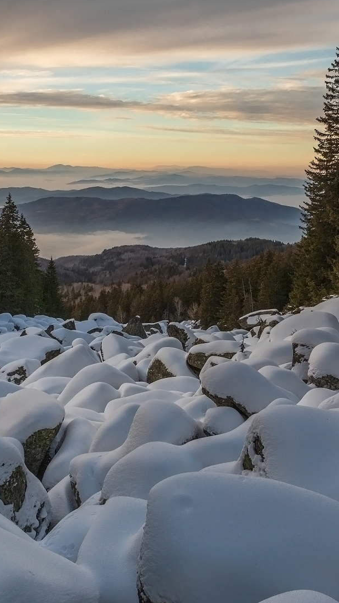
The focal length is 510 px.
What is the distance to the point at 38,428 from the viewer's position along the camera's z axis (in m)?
7.82

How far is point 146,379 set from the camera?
47.1ft

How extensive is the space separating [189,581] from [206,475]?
740 millimetres

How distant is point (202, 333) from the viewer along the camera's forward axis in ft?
77.8

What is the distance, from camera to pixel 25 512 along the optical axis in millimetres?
5722

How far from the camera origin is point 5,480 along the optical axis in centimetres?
561

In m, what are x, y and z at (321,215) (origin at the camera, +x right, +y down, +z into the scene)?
(12.43, -6.99, 41.68)

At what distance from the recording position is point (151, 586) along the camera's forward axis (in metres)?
3.14

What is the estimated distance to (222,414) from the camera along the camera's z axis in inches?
303

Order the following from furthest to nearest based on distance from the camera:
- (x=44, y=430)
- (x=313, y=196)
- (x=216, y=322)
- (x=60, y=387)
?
(x=216, y=322) > (x=313, y=196) > (x=60, y=387) > (x=44, y=430)

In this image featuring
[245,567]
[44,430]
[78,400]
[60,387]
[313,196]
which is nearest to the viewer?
[245,567]

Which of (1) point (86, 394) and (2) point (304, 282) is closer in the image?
(1) point (86, 394)

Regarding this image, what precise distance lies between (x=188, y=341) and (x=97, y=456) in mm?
14412

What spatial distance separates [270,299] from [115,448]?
198ft

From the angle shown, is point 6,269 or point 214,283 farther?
point 214,283

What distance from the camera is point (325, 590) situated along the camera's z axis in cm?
305

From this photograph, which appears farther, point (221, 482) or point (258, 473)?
point (258, 473)

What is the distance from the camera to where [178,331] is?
21.9 meters

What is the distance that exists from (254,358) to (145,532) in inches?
349

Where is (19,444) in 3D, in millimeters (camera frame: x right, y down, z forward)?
(-2172, 2069, 7438)

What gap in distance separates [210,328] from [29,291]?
30130 millimetres

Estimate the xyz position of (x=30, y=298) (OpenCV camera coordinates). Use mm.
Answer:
(-14881, -320, 54698)

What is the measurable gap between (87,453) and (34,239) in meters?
54.0
